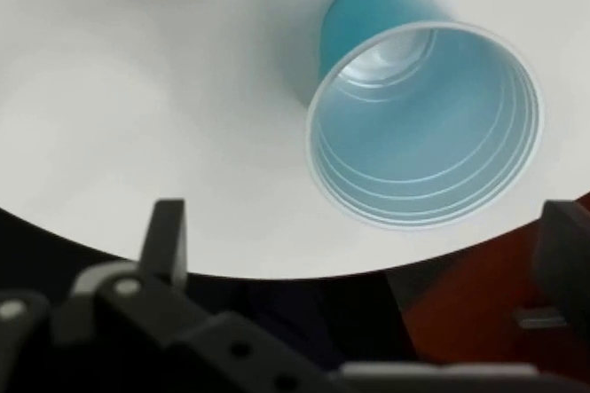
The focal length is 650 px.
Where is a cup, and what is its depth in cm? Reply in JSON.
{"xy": [426, 130], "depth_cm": 33.5}
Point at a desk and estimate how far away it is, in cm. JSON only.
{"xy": [63, 6], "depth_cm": 36.0}
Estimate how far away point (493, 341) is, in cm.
160.0
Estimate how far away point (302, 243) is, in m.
0.45
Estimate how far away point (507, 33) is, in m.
0.37
